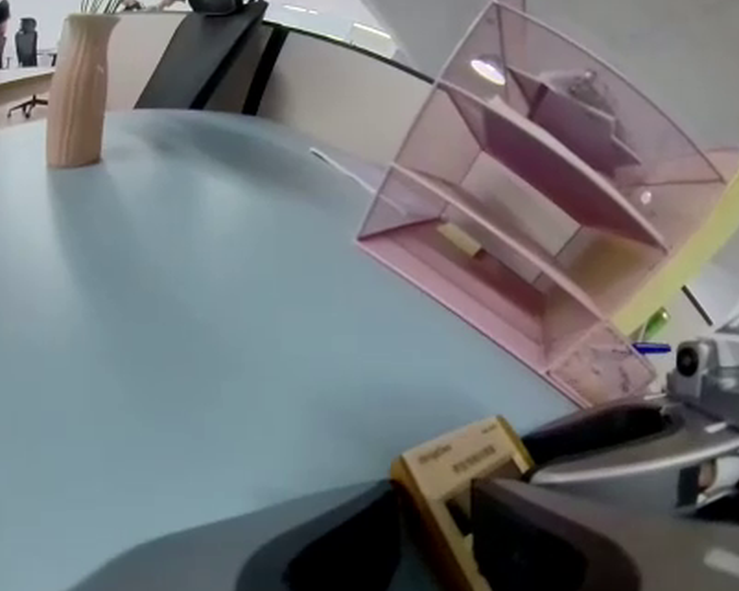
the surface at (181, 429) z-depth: 8.9 cm
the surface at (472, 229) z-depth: 54.2 cm
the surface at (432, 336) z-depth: 20.5 cm
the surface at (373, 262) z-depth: 26.1 cm
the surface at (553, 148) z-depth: 17.1 cm
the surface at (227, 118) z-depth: 54.0 cm
